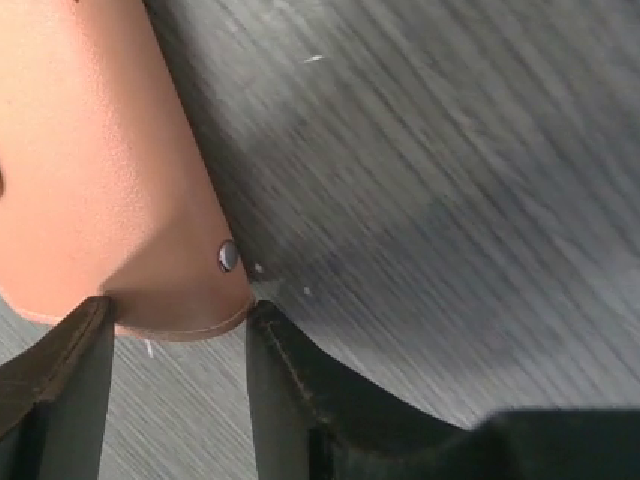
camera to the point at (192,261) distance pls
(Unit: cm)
Looks like 13.0 cm.

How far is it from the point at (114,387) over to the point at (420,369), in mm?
Close to 98 mm.

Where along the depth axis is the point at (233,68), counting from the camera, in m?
About 0.119 m.

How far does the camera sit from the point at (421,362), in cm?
Depth: 14.8 cm.

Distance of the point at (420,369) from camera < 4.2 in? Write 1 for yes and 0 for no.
0

